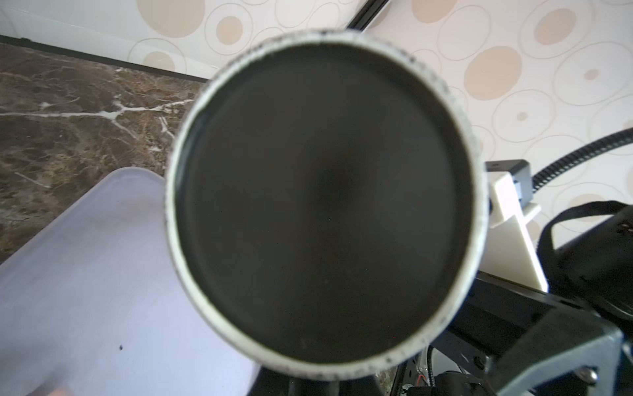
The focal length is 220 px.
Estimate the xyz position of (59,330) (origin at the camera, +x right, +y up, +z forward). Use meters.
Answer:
(-0.226, -0.109, 0.196)

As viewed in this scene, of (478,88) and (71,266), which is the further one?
(478,88)

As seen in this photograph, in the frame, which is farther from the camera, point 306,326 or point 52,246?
point 52,246

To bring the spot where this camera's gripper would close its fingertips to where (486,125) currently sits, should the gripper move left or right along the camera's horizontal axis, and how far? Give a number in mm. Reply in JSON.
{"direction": "right", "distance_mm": 415}

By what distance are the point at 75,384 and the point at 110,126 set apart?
0.281m

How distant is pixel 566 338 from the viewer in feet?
0.351

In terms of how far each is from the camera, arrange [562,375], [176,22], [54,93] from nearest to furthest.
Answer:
[562,375]
[54,93]
[176,22]

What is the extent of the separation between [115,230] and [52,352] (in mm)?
111

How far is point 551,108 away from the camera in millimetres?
467

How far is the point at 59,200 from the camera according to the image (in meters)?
0.237

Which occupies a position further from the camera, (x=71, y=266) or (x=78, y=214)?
(x=78, y=214)

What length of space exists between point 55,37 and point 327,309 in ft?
1.706

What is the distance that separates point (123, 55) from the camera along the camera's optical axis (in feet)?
1.269

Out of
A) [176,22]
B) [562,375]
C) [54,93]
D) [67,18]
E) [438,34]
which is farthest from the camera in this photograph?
[438,34]

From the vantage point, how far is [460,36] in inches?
20.49

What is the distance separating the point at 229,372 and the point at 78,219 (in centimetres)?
23.3

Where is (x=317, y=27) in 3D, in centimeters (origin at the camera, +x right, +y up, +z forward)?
(1.1, 41.6, 57.4)

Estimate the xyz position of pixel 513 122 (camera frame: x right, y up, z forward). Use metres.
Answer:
(0.455, 0.161, 0.502)

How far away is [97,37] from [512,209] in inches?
22.16

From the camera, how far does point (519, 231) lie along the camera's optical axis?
0.137 m

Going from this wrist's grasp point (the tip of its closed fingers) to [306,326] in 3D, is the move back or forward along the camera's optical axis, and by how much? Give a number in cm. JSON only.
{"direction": "back", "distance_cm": 3.2}

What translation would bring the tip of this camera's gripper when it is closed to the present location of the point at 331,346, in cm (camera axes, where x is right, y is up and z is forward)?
(0.5, 1.4, -3.5)

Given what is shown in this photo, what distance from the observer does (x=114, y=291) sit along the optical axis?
9.12 inches

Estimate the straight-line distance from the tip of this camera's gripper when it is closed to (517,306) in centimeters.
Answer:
13.4

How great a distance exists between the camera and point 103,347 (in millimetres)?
209

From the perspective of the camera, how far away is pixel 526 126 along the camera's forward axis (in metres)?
0.492

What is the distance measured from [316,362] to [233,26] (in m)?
0.567
